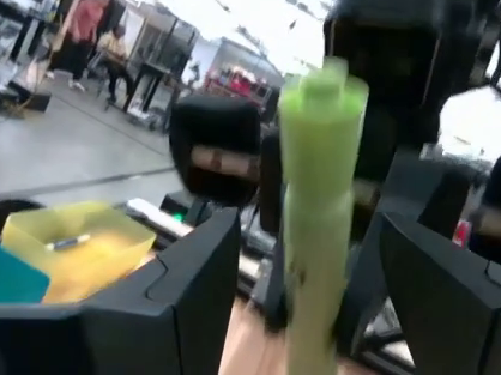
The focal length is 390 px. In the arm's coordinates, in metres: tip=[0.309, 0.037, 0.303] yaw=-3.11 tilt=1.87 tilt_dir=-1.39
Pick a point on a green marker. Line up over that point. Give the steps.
Green marker: pixel (323, 101)
Spot straight below the gripper: (304, 256)
Error right in the picture ≈ -0.016 m (as if seen from straight overhead; perspective puts the point's pixel right of the landing spot)
Error up in the picture ≈ -0.023 m (as if seen from straight overhead; perspective puts the point's pixel above the landing spot)
Picture right, in the arm's axes = (cos(yaw), sin(yaw)) = (cos(-3.11), sin(-3.11)) = (-1.000, -0.032)
Picture up, in the arm's axes = (-sin(yaw), cos(yaw)) = (0.032, -1.000)
Move = error right × picture right + error up × picture up = -0.016 × (-1.000, -0.032) + (-0.023) × (0.032, -1.000) = (0.015, 0.024) m
Target = tip + move = (0.309, 0.037) + (0.015, 0.024) = (0.324, 0.061) m
Distance to move = √(0.015² + 0.024²) = 0.028 m
Already lined up (within 0.02 m)? 0.028 ≥ 0.02, so no
